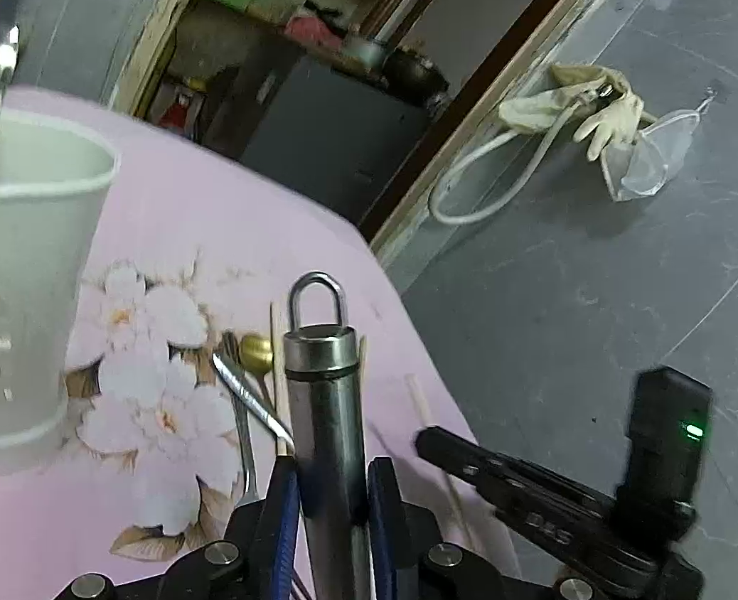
Find the distance between point <121, 141> and the camera. Reply in plain English.
Point <121, 141> appears at a camera distance of 36 cm.
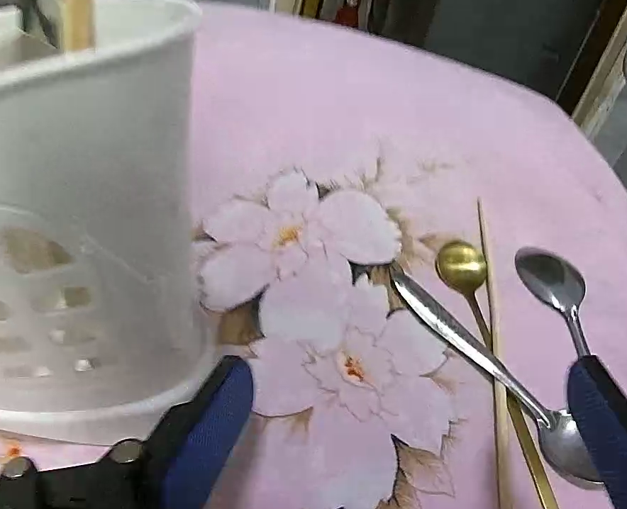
Find the distance between point <221, 119> and the camera. Reply in plain English.
Point <221, 119> appears at a camera distance of 27 cm.
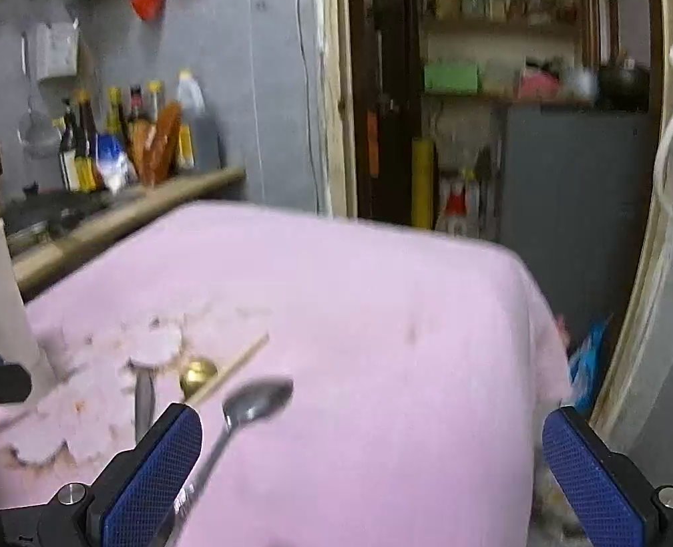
Find the distance between point <383, 105> and the camera. Reply in plain English.
Point <383, 105> appears at a camera distance of 143 cm.
